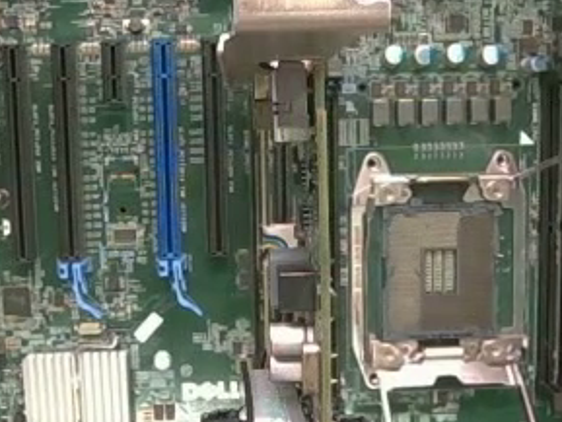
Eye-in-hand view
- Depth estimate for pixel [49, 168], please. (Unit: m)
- about 0.315 metres
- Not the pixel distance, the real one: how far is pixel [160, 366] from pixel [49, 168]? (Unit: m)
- about 0.097 metres
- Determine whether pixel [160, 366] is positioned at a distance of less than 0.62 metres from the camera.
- yes
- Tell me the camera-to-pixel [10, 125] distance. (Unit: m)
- about 0.307 metres
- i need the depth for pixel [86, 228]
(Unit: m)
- about 0.320 metres
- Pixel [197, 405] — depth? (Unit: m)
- about 0.332 metres
